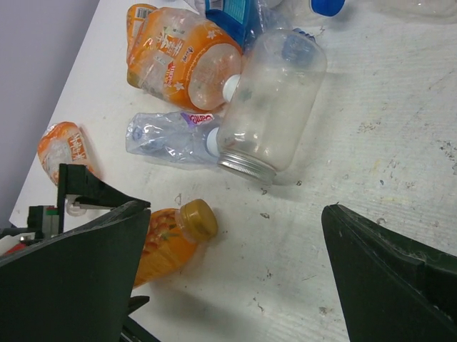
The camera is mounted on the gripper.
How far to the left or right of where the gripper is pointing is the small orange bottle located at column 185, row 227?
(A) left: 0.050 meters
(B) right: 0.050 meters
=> A
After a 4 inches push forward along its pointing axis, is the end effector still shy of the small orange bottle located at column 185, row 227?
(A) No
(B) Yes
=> A
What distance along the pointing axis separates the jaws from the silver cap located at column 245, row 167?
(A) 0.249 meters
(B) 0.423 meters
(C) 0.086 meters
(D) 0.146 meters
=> C
